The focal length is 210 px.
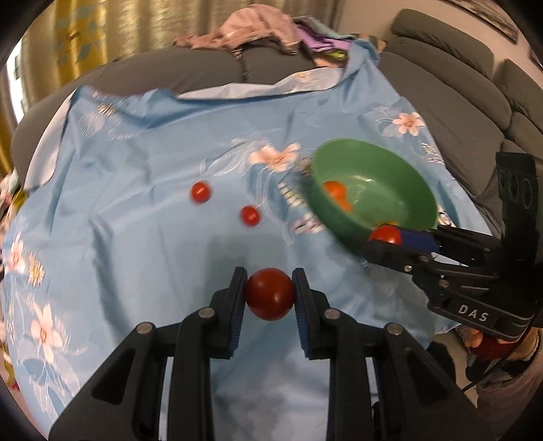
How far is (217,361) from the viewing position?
6.68 inches

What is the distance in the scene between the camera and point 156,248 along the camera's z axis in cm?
24.4

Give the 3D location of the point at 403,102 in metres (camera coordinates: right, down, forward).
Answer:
(0.480, -0.436, 0.559)

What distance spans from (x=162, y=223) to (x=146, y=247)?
0.138 feet

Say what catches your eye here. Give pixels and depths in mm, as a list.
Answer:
- round dark red tomato [270, 293]: 101 mm
- pale blue floral cloth [143, 210]: 267 mm

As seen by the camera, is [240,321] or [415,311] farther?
[415,311]

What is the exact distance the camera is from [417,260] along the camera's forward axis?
0.110m

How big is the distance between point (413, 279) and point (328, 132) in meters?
0.460

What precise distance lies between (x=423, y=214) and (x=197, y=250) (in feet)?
1.103

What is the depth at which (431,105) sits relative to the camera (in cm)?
52.1

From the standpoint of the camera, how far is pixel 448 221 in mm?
326

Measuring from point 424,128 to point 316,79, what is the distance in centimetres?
39.1

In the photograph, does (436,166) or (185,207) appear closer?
(185,207)

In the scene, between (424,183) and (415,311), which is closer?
(415,311)

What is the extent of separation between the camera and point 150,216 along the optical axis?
10.60 inches

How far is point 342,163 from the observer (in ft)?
1.093

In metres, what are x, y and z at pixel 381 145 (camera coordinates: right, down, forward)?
(0.313, -0.220, 0.510)

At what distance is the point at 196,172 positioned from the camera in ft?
0.992
